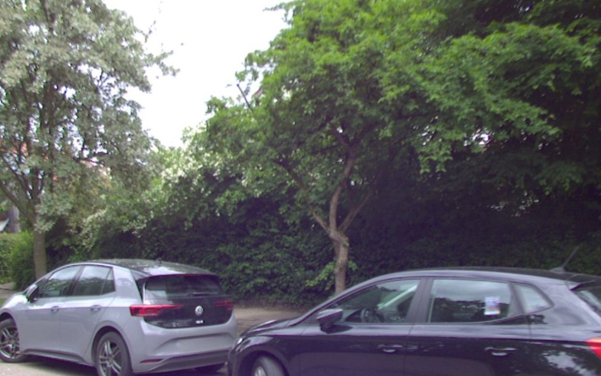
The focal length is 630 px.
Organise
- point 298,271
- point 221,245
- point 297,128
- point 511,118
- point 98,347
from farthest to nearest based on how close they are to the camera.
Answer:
point 221,245, point 298,271, point 297,128, point 511,118, point 98,347

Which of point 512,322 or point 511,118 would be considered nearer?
point 512,322

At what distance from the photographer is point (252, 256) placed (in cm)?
1500

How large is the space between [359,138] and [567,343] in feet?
22.0

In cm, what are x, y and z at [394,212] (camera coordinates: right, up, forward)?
(187, -50, 1293)

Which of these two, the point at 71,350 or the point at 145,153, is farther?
the point at 145,153

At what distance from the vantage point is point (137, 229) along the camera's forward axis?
17.6m

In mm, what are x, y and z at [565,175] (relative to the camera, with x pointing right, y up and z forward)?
(3693, 140, 9273)

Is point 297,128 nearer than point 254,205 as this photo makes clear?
Yes

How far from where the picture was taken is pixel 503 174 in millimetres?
9846

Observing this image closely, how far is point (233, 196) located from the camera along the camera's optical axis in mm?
14315

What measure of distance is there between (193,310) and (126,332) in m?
0.87

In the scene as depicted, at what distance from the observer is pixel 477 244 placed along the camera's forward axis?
1173cm

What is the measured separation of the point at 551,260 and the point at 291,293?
580cm

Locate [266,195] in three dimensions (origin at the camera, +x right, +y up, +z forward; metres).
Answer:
(-0.77, -0.17, 14.33)

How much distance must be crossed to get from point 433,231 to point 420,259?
612mm

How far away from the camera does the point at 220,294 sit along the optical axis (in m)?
8.21

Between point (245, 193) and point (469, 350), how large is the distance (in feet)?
33.6

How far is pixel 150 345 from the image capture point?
7128 millimetres

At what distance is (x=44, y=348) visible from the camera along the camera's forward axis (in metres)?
8.32

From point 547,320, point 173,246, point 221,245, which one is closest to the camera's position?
point 547,320

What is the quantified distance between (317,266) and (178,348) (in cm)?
942

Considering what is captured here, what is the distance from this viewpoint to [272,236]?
1478 centimetres
